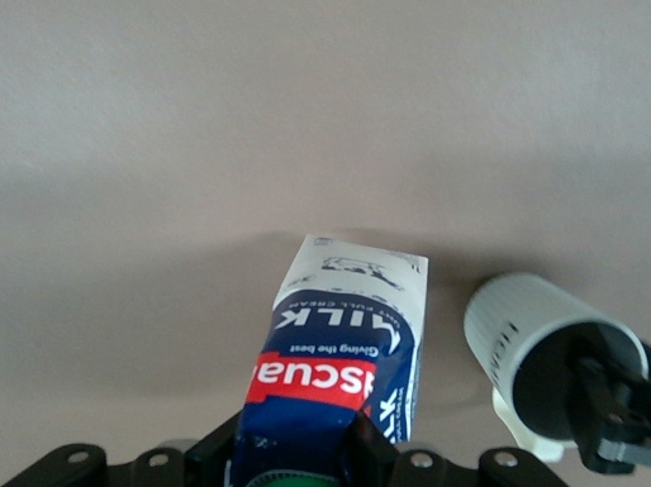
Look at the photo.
How far does the carton at (350,337) lie from the point of view of this shot? Use centimetres. Roughly is fine. Just the number.
Answer: 15
please estimate depth for the spot at pixel (119,353)
Use centimetres. Roughly is fine. Just the number.
Answer: 37
Need to know how much deeper the spot at pixel (4,469) is than the spot at pixel (255,41). Use centimetres. Roughly is fine. Just the number.
Answer: 7
In this picture, how far from the camera is the spot at pixel (617,91)? Use centimetres. Roughly is fine. Just the number.
Answer: 33
In this image, which is closer: the spot at pixel (95,448) or the spot at pixel (240,280)?
Answer: spot at pixel (95,448)
Give me the range from the camera to the spot at pixel (22,409). Use centimetres. Roughly is fine. Just the number.
Answer: 38
Please estimate how far the spot at pixel (95,448) lies from the carton at (350,337). Use centimetres. Roughly is fine. Just the number.
Answer: 7
